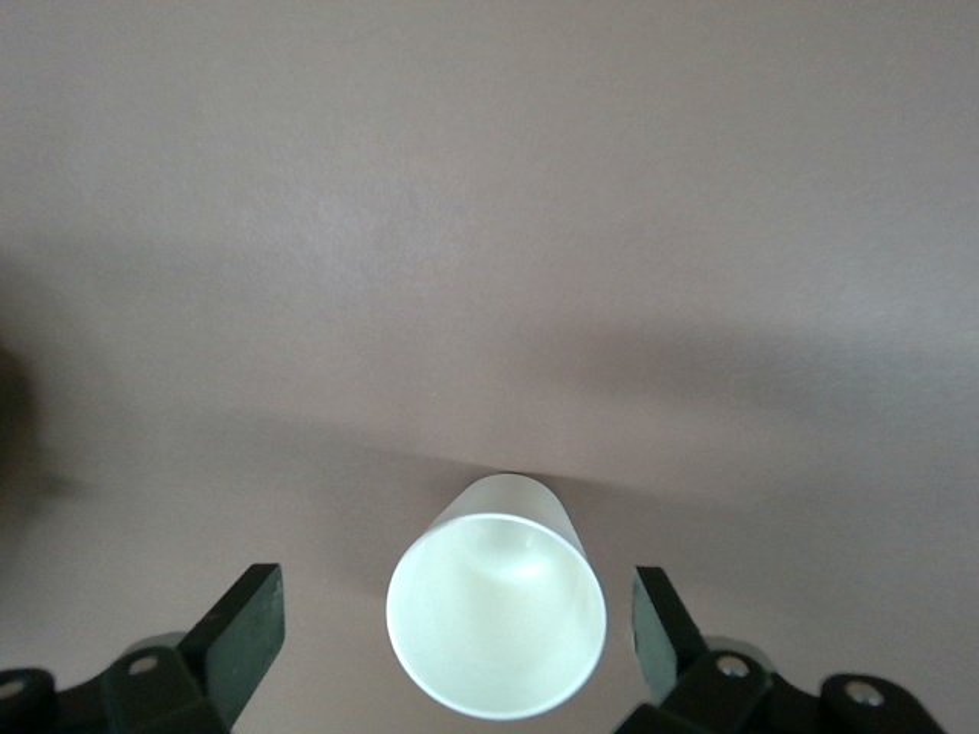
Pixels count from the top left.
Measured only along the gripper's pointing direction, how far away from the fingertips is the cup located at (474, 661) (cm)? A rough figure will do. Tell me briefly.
6 cm more.
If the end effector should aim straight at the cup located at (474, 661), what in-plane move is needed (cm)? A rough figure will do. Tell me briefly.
0 cm to the right and 5 cm down.
